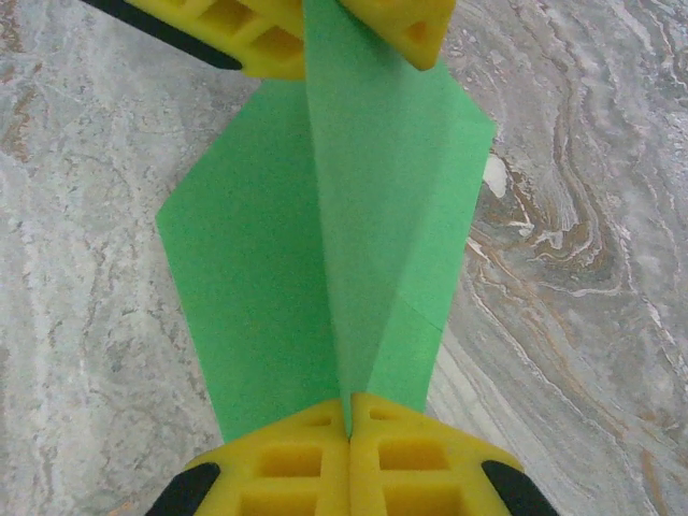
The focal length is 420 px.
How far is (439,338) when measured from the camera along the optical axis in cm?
12.8

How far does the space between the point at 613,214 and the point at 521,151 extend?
43 millimetres

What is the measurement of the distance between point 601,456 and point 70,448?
140 mm

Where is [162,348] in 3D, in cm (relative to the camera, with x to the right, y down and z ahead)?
(-5.0, 2.5, 11.4)

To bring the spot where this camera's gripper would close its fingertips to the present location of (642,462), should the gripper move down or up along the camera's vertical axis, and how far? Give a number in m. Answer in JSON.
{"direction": "down", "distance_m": 0.023}

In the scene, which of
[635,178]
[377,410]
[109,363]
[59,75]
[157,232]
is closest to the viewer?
[377,410]

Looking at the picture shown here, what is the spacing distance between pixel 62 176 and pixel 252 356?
8.8 centimetres

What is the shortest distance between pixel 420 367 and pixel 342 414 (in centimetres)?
4.6

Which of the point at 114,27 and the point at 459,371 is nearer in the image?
the point at 459,371

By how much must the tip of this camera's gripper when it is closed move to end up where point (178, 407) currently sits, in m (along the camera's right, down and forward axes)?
(-0.044, 0.003, 0.014)

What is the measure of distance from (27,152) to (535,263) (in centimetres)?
17.6

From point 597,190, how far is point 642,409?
0.281 feet

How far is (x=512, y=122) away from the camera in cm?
18.2

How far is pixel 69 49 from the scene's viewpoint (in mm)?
162

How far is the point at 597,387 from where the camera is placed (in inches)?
5.04

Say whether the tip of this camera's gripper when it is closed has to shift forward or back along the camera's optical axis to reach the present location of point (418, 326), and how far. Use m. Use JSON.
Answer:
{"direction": "forward", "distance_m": 0.032}

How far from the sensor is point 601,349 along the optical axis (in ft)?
0.441

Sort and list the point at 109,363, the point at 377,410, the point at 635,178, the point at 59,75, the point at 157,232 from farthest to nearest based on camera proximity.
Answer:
the point at 635,178, the point at 59,75, the point at 157,232, the point at 109,363, the point at 377,410

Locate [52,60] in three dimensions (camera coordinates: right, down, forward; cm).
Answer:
(-11.2, -7.5, 15.8)

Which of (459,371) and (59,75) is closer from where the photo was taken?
(459,371)

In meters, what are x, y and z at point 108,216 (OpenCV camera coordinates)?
(-0.074, -0.013, 0.131)

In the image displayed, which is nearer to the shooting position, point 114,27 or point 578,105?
point 114,27

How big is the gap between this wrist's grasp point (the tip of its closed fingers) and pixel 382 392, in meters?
0.022

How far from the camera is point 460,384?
0.122 metres

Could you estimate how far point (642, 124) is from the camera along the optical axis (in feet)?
0.642

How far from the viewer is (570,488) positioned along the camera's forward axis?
113 mm

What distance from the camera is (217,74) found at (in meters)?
0.168
